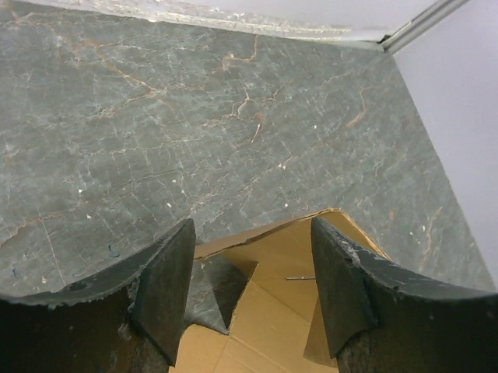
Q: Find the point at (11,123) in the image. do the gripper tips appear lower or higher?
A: In the image, the gripper tips appear lower than the point at (11,123).
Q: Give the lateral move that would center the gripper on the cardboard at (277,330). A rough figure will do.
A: 3 cm right, approximately.
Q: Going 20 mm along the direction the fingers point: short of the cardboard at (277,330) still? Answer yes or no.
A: No.
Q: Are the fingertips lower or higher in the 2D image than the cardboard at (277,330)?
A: In the 2D image, the fingertips appear higher than the cardboard at (277,330).
